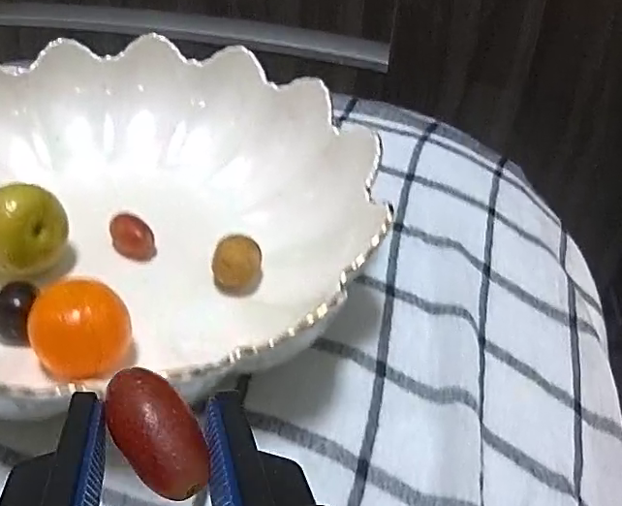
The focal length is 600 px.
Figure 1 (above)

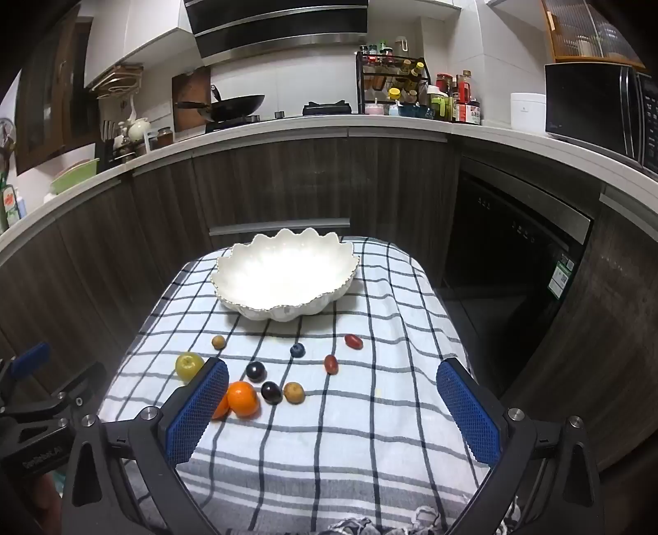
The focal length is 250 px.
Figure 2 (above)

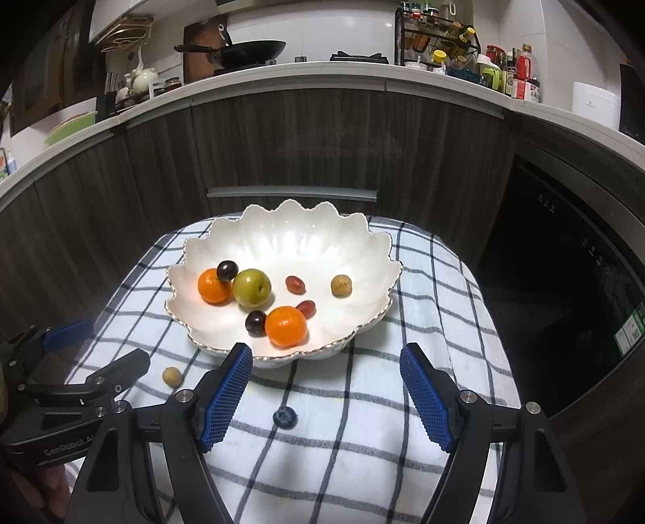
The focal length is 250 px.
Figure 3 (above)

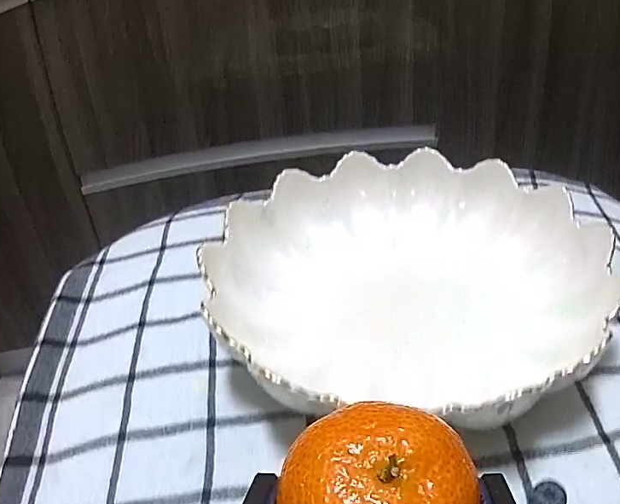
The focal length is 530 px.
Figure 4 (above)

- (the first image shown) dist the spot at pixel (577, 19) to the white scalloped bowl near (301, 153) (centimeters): 50.3
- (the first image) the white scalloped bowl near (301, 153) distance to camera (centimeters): 33.8
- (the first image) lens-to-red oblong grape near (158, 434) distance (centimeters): 11.0
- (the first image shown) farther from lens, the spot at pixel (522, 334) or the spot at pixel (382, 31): spot at pixel (382, 31)
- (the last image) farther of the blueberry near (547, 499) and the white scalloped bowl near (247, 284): white scalloped bowl
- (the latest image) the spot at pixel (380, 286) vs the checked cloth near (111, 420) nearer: checked cloth near (111, 420)
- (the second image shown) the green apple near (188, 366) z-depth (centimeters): 29.9
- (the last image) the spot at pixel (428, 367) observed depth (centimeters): 32.7
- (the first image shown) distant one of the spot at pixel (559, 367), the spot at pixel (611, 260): spot at pixel (611, 260)
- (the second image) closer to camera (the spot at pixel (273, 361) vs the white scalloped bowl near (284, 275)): spot at pixel (273, 361)
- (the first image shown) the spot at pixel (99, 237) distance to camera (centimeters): 31.6
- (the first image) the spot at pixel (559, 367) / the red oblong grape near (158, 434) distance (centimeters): 23.9
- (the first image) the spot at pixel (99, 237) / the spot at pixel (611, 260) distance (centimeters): 76.3
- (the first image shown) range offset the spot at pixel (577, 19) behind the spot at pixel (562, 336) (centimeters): 33.5
